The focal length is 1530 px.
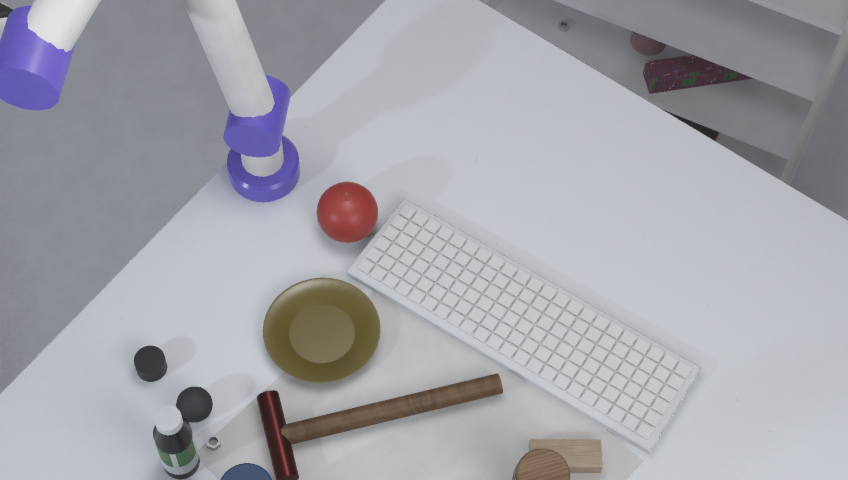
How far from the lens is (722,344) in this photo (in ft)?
6.177

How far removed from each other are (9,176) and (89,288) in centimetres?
31.5

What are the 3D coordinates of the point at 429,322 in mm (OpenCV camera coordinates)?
(7, 102, 1881)

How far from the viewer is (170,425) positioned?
1.673 metres

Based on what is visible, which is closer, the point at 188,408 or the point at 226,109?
the point at 188,408

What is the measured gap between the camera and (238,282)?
6.269 ft

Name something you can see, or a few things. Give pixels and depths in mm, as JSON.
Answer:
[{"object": "plate", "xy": [321, 330], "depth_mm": 1875}, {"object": "bottle", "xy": [175, 443], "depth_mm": 1695}]

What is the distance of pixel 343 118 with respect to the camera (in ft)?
6.685

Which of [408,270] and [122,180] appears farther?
[122,180]

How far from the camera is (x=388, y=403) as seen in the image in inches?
71.09

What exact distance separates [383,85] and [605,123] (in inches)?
11.94

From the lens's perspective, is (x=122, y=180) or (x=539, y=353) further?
(x=122, y=180)

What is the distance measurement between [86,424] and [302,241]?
13.90 inches

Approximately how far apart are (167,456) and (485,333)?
412mm

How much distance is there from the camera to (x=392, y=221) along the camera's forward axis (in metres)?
1.944

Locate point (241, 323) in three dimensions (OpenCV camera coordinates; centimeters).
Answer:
(-22.5, 10.3, 188.2)

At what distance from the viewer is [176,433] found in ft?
5.532

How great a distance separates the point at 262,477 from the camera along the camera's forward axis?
1632 millimetres
